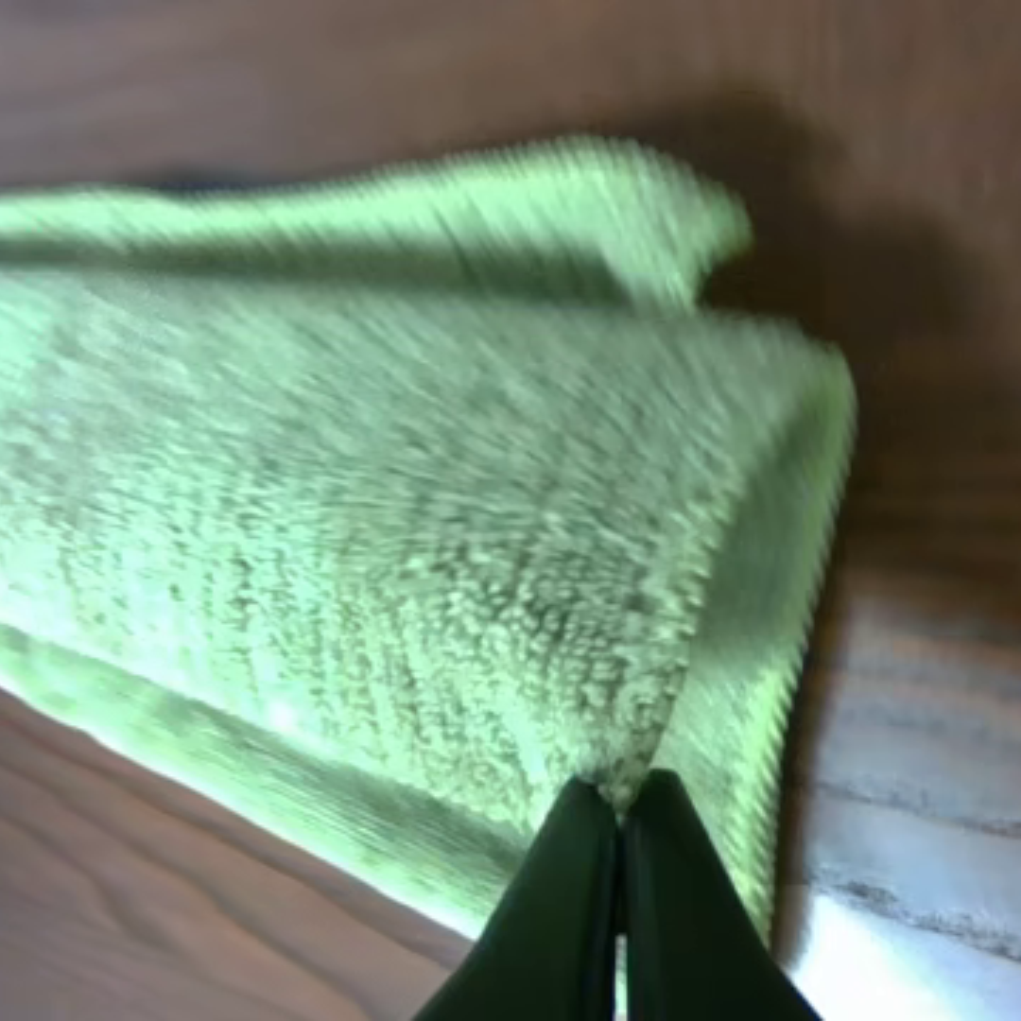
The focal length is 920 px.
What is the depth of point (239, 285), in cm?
16.6
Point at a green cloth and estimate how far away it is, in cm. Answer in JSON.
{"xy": [316, 469], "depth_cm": 13.6}
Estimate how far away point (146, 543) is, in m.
0.151
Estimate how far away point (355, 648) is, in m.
0.128
